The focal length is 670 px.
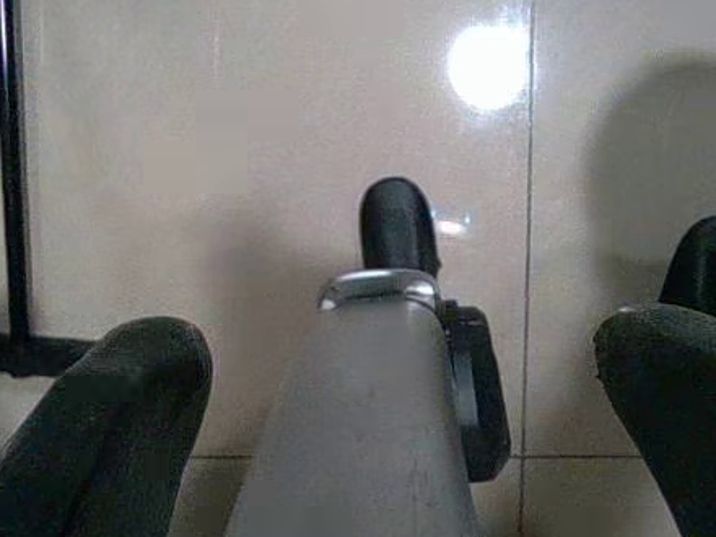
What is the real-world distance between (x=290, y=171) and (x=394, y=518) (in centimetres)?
48.9

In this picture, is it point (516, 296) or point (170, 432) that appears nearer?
point (170, 432)

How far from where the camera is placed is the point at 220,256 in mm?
635

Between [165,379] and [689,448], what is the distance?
2.65 inches

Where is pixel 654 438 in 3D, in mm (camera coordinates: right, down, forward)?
(41, 24, 92)

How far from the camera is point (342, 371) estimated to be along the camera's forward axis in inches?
8.94

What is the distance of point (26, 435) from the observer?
0.07m

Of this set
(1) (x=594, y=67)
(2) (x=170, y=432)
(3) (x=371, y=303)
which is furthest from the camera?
(1) (x=594, y=67)

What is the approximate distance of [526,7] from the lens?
572 mm

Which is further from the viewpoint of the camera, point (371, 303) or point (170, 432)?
point (371, 303)

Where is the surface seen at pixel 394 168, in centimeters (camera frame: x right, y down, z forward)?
(3.4, -9.2, 61.3)

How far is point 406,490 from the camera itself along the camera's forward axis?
165mm

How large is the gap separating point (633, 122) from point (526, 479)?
0.35 m

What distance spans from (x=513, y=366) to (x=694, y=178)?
235 millimetres

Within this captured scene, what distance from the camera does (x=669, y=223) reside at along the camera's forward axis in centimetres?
59.4

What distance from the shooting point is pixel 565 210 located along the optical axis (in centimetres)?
60.2

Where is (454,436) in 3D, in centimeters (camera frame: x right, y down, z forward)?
(3.0, 5.3, 20.6)

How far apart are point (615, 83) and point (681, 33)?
6.6 cm

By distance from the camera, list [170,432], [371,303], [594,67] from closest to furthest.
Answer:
[170,432]
[371,303]
[594,67]

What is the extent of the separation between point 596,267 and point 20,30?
0.57 m

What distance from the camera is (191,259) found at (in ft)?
2.09

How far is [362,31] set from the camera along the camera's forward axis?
589 mm

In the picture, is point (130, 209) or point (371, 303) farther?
point (130, 209)
